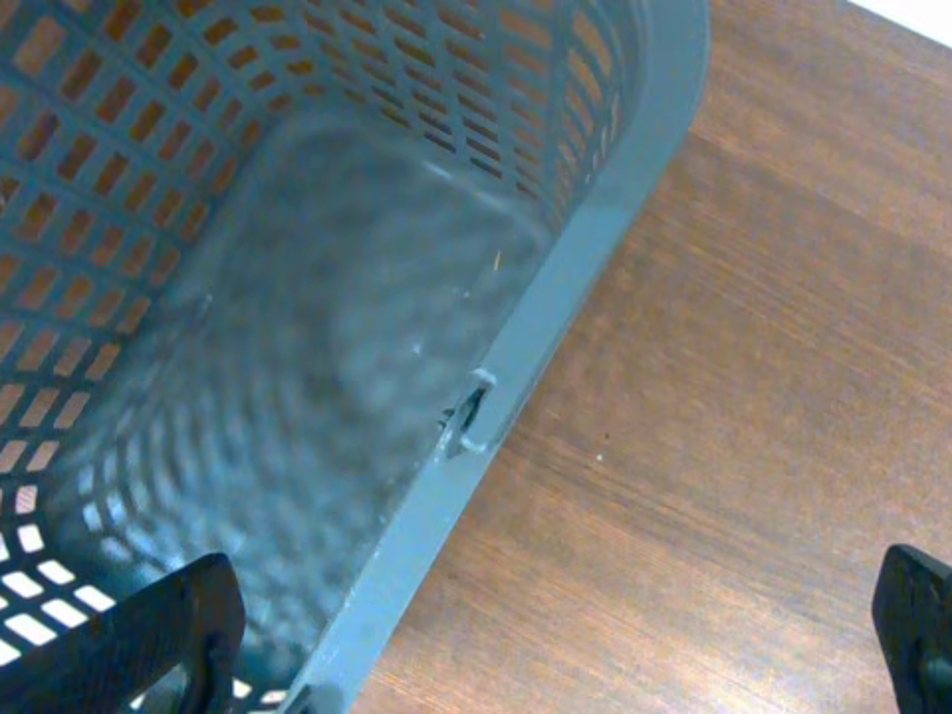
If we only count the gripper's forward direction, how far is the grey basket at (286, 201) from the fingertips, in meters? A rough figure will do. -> 0.38 meters
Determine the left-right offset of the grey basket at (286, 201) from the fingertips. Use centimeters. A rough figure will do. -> 20 centimeters left
